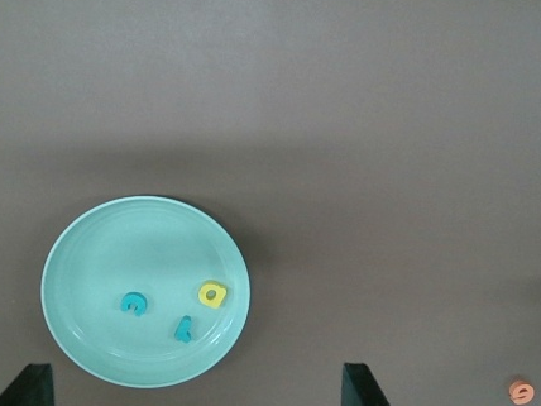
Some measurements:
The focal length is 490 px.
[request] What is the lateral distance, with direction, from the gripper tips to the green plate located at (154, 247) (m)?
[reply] 0.064 m to the left.
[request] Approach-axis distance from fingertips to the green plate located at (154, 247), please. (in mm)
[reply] Roughly 315 mm.
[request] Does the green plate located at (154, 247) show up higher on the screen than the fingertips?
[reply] Yes.
